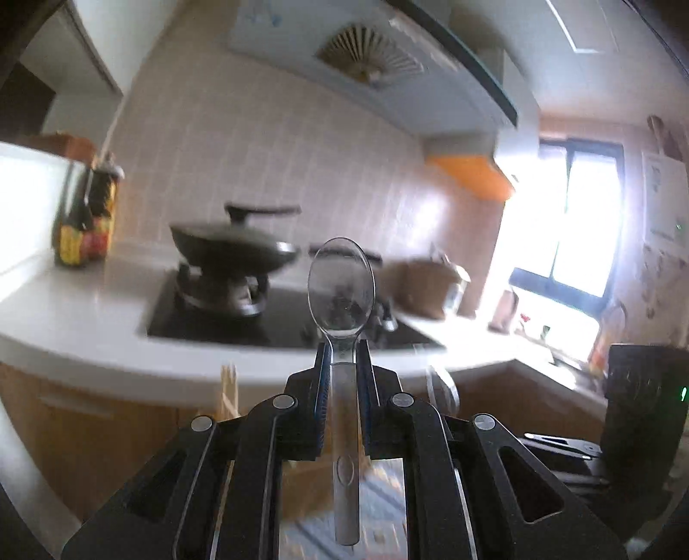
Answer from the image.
- Okay, the black wok seen at (234, 250) versus pixel (242, 378): which one's closer to the camera?
- Pixel (242, 378)
- Measured from the camera, is pixel (518, 375) farther than pixel (482, 219)? Write 1 for yes and 0 for no.
- 0
- dist pixel (308, 151) to pixel (518, 375)? (Unit: mm) Roughly is fine.
- 1124 mm
